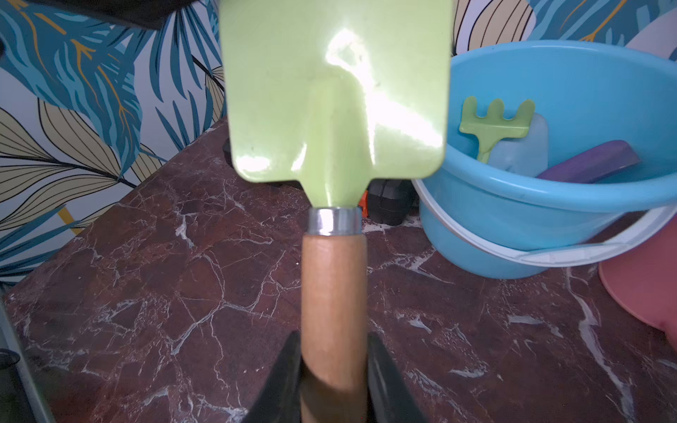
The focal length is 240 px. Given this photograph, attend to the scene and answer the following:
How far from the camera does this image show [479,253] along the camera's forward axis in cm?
25.1

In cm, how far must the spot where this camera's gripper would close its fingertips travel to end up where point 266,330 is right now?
25.2

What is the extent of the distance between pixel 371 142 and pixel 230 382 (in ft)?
1.060

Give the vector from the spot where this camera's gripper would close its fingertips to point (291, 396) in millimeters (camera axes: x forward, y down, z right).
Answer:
(-29, -2, -12)

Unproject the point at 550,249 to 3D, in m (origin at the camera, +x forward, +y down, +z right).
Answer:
(0.201, 0.033, 0.185)

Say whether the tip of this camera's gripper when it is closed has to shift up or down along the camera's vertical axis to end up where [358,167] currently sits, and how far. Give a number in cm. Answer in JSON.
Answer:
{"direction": "up", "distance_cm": 6.4}

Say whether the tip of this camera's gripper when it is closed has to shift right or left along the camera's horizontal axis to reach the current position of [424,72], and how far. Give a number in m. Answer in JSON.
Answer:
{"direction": "right", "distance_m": 0.030}

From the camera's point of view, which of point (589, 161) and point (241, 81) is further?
point (589, 161)

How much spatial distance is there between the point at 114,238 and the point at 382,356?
0.589 metres

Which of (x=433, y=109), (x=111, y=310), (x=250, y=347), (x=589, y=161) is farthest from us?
(x=111, y=310)

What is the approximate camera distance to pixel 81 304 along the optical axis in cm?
38.8

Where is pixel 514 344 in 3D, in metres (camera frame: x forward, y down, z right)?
(0.255, 0.136, 0.195)

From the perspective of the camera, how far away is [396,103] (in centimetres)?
8.0

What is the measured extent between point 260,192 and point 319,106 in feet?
1.352

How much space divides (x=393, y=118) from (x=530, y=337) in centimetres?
30.5

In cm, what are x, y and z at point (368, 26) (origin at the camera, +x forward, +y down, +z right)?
(7.8, -5.6, 1.2)

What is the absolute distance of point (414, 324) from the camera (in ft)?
0.931

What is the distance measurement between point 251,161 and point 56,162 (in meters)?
0.667

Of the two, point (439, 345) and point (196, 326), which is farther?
point (196, 326)

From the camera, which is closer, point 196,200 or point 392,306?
point 392,306

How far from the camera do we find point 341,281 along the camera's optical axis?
0.074 m

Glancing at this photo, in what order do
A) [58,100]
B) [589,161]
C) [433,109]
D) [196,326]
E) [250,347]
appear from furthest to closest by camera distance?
[58,100] > [196,326] > [250,347] > [589,161] > [433,109]

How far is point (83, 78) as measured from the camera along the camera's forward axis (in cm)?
47.9

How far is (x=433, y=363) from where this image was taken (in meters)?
0.257

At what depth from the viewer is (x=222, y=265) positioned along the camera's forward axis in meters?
0.383

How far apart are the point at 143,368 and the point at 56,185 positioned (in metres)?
0.444

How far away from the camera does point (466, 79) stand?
0.280m
